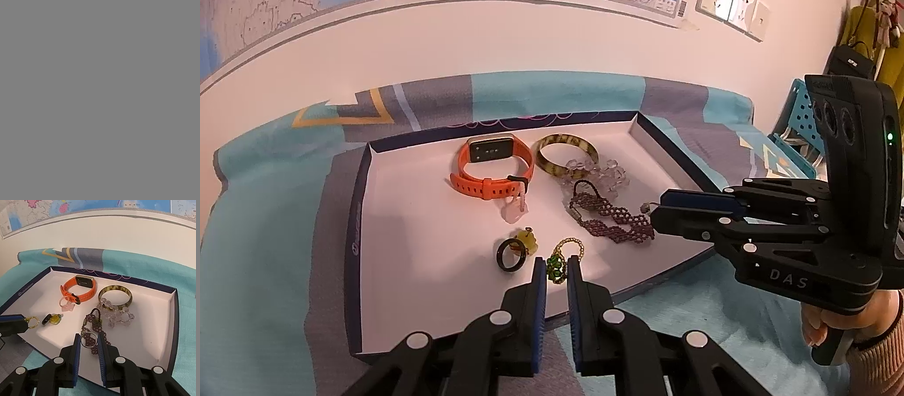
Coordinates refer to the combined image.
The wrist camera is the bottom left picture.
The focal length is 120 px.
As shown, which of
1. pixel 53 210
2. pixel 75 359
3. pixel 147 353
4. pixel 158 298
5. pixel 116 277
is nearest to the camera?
pixel 75 359

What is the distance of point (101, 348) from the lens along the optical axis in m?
0.093

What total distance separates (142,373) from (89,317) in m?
0.127

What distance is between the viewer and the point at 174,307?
177mm

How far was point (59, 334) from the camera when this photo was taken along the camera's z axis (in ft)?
0.581

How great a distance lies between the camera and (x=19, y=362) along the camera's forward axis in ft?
0.462

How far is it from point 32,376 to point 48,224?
0.423m

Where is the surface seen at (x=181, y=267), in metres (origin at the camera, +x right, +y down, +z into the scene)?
(0.193, -0.074, 0.231)

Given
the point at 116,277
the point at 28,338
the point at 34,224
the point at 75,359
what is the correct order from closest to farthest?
1. the point at 75,359
2. the point at 28,338
3. the point at 116,277
4. the point at 34,224

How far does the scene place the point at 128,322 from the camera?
0.586ft

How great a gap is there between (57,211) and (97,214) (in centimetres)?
13.2

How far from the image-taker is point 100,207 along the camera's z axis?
24.4 cm

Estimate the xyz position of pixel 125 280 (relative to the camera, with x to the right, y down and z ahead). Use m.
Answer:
(0.054, -0.034, 0.232)

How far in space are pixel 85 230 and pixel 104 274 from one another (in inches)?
6.14

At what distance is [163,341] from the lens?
0.152 meters

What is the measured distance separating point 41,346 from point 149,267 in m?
0.271

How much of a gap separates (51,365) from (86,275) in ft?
0.679

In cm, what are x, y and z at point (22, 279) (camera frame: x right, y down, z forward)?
(-23.9, -6.4, 34.1)

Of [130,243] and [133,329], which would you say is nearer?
[133,329]

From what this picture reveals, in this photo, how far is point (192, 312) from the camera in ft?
0.584

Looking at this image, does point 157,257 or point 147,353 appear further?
point 157,257

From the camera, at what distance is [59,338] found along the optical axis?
0.564 feet

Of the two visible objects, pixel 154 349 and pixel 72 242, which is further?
pixel 72 242
